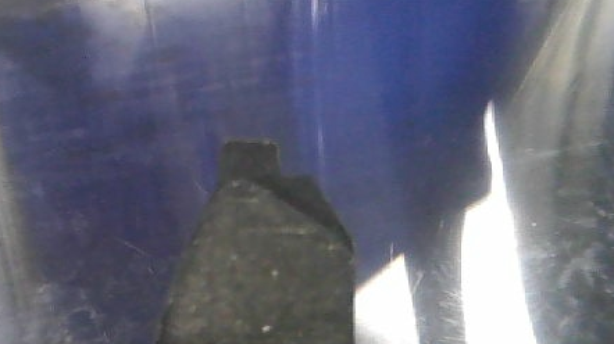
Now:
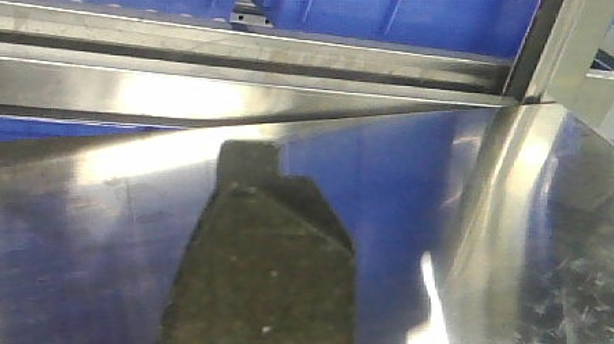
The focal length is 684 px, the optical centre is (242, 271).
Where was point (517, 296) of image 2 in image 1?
[604, 159]
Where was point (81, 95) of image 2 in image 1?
out of view
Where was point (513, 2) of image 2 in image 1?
out of view
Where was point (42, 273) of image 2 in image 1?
[35, 132]
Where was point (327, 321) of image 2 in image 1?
moved
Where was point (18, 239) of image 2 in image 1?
[6, 85]
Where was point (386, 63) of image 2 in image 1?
out of view
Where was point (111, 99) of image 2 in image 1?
out of view
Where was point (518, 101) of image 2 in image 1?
out of view
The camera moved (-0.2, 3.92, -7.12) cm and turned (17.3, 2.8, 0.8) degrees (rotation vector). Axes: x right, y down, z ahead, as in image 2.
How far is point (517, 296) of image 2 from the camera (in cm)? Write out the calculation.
Match in image 1: (604, 159)
Lens distortion: small
Corrected for the turn = (604, 159) rotated by (-17.3, -2.8, -0.8) degrees = (561, 363)
Disparity in y = 363 - 296 = 67 px
Pixels from centre = 363 - 271 = 92 px
Depth = (focal length * move down - pixels from centre * move ahead) / disparity = (684 * 3.92 - 92 * (-7.12)) / 67 = (2681.28 - (-655.04)) / 67 = 3336.32 / 67 = 49.8 cm
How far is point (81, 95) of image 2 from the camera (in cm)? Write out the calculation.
Match in image 1: out of view, so can't triangulate
Depth by eye: about 57.6 cm
